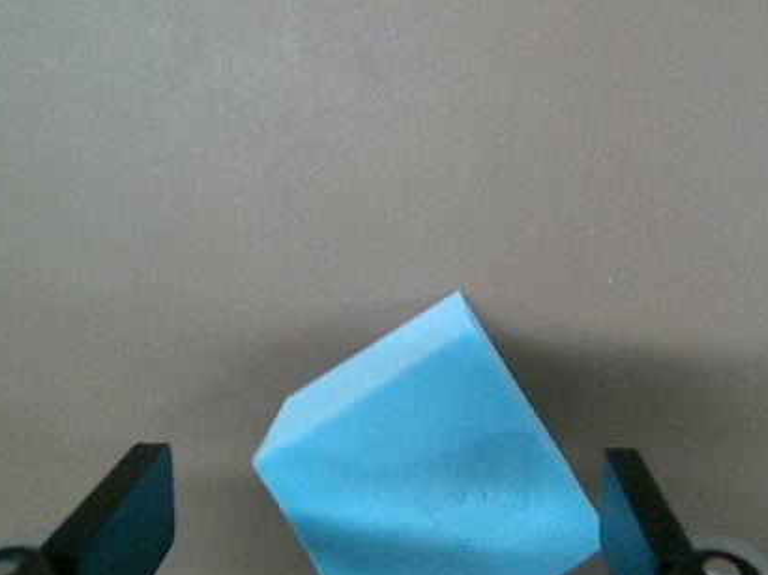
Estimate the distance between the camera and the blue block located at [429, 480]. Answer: Approximately 15.7cm.
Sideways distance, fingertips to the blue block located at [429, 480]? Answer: 0.9cm right, approximately.
